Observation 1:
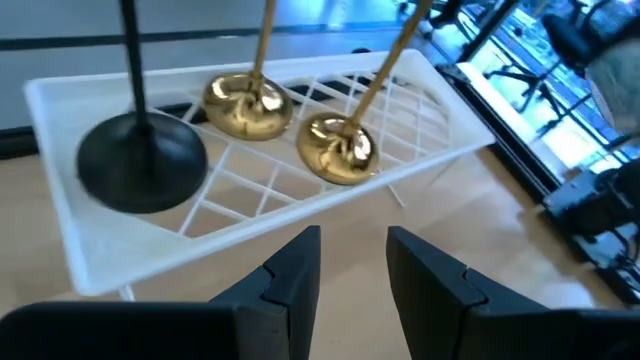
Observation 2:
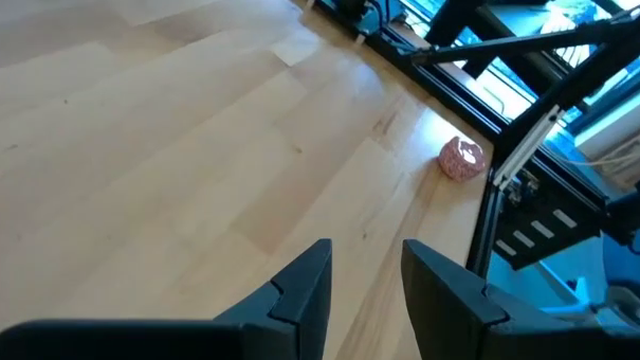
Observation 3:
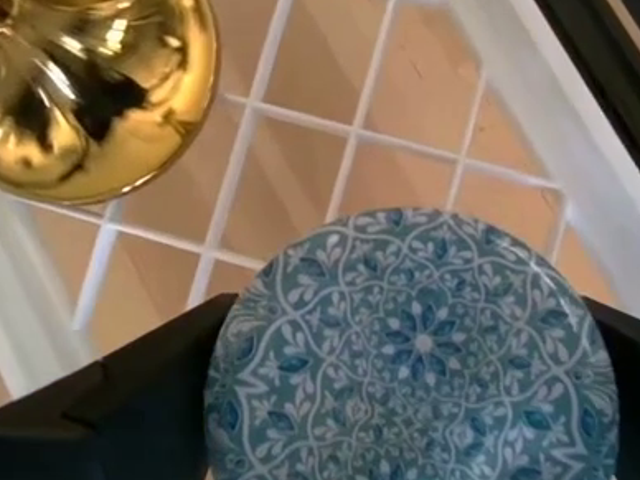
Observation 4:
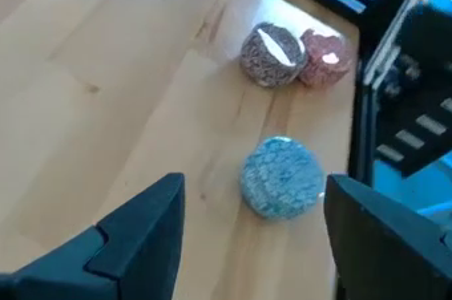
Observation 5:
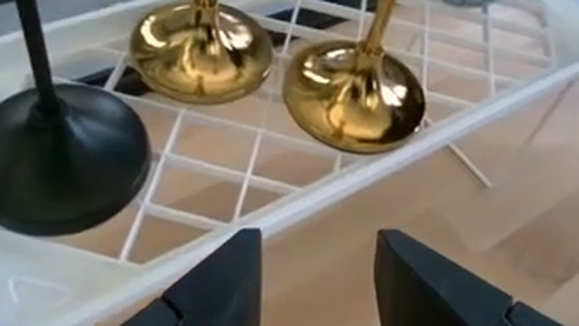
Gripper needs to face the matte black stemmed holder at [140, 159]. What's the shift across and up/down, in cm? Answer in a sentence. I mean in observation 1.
The planar move that aligns the end effector with the matte black stemmed holder at [140, 159] is 10.8 cm left and 0.9 cm up.

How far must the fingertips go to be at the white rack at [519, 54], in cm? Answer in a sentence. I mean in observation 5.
The gap from the gripper tips to the white rack at [519, 54] is around 23.3 cm.

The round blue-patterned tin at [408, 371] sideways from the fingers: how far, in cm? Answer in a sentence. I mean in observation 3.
In the left-right direction, the round blue-patterned tin at [408, 371] is displaced from the claw by 0.3 cm left.

